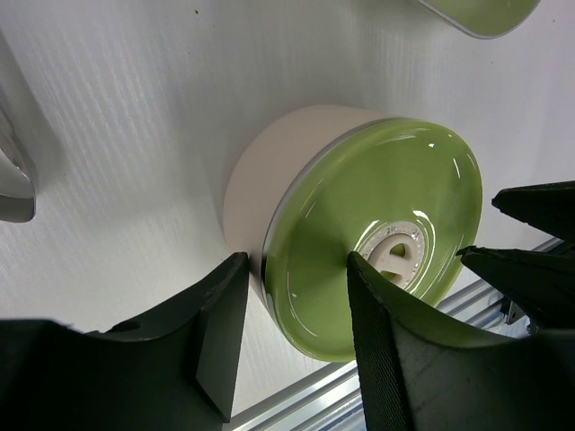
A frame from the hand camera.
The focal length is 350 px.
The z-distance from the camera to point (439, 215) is 6 inches.
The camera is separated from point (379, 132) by 5 inches.
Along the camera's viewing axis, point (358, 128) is 5 inches out.
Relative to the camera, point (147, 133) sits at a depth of 6 inches.
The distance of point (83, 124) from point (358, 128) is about 4 inches.
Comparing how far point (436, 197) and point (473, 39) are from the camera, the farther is point (473, 39).
